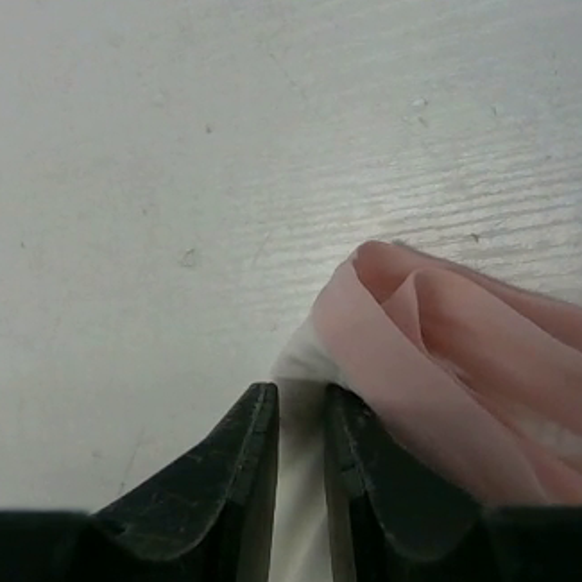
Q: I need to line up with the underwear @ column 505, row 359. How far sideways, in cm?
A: 4.1 cm to the right
